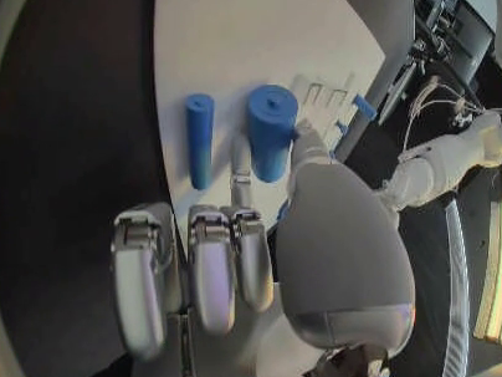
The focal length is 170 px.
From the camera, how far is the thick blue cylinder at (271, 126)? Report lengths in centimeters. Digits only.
10.2
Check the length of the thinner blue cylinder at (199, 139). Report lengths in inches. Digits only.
1.9
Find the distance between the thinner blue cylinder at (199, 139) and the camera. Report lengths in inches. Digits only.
3.2
